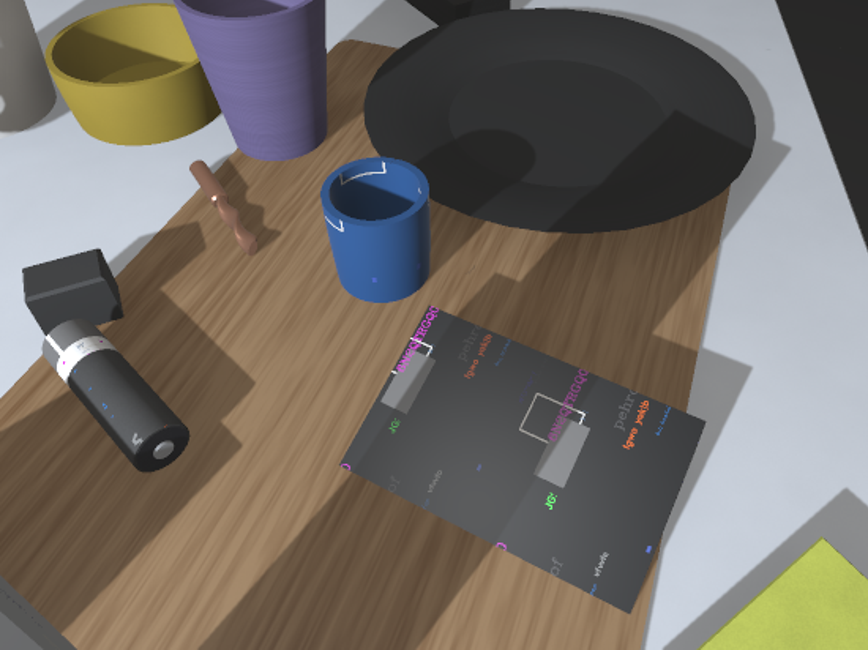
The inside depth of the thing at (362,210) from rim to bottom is 0.044 meters.
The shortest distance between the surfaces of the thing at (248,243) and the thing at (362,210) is 0.038 meters.
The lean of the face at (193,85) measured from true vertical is 3 degrees.
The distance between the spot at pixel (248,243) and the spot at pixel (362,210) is 0.055 meters.
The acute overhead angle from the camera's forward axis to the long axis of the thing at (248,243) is 29 degrees.
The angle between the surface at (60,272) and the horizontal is 0 degrees.
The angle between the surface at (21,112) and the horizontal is 85 degrees.
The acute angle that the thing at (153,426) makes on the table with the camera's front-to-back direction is 41 degrees.
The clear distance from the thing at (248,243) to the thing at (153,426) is 0.070 meters.
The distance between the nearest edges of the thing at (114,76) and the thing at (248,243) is 0.037 meters.
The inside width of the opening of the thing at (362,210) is 0.038 meters.
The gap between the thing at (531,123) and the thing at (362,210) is 0.016 meters.
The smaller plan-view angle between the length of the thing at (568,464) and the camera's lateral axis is 31 degrees.
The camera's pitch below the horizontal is 50 degrees.
